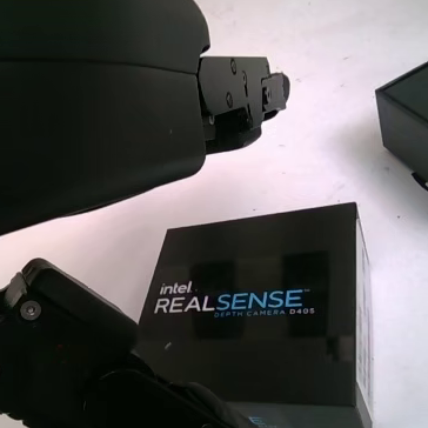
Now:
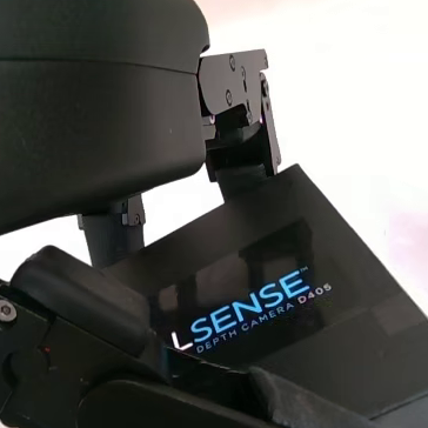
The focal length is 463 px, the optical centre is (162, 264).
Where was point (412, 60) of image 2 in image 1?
out of view
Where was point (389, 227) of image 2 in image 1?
out of view
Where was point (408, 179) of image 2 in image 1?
out of view
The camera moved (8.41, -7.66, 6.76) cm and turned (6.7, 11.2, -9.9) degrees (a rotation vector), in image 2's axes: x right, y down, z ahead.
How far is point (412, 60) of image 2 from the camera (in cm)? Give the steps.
Match in image 1: out of view, so can't triangulate
Estimated depth ~ 27.7 cm
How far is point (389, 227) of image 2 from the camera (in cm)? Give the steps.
Match in image 1: out of view, so can't triangulate
Estimated depth ~ 21.8 cm
